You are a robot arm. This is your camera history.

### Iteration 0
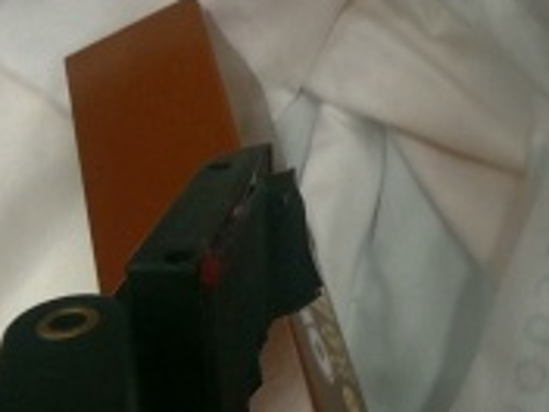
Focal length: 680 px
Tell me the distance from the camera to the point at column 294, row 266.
107 millimeters

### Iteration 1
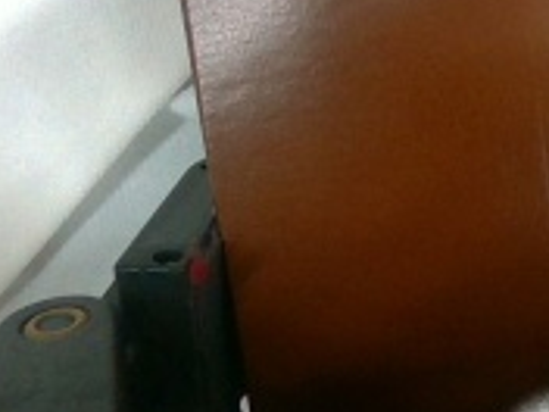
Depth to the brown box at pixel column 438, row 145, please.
73 millimeters
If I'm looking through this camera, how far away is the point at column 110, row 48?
141 millimeters

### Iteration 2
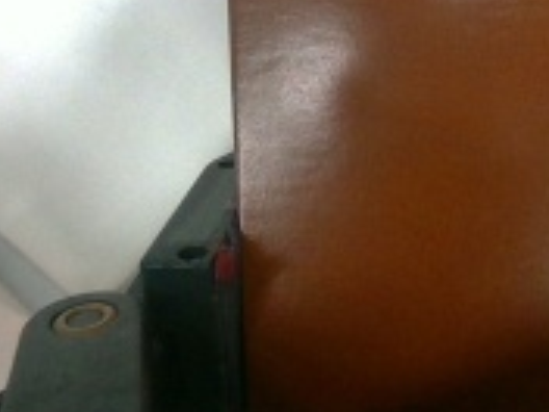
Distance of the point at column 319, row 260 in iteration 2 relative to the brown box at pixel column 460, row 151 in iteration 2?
22 millimeters
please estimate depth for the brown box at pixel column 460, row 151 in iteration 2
81 millimeters

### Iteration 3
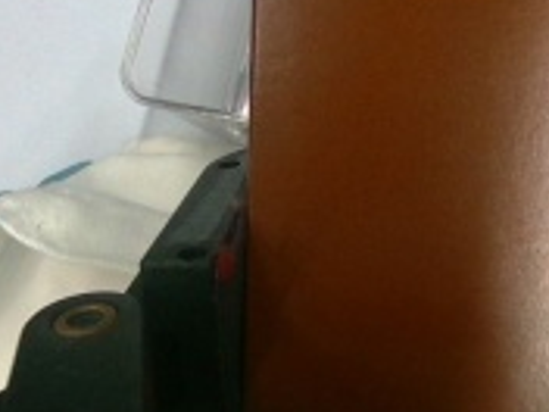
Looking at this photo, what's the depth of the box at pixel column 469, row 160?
84 millimeters
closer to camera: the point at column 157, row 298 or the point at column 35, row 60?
the point at column 157, row 298
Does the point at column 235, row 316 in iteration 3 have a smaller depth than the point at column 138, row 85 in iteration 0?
yes
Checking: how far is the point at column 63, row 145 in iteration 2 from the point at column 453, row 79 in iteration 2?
123 millimeters
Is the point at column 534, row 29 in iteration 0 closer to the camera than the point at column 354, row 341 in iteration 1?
no
